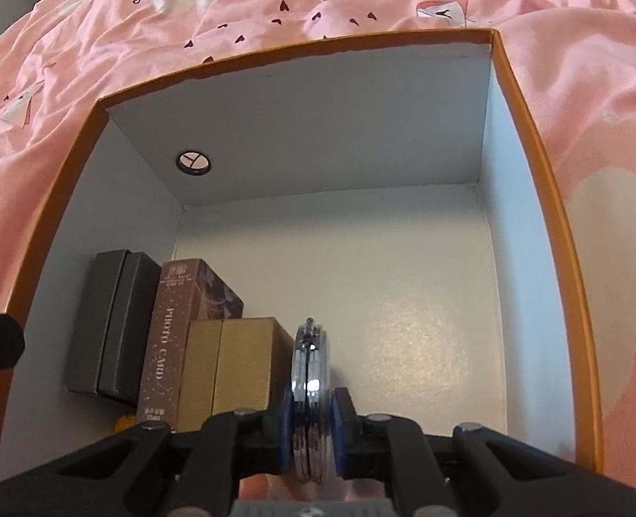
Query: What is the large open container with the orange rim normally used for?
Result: storing small items
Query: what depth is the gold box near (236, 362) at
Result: Approx. 17.7 centimeters
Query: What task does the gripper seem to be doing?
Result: placing or removing a round shiny object in a box
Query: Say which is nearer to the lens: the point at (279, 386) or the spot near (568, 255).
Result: The spot near (568, 255)
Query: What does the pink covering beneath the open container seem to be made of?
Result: fabric
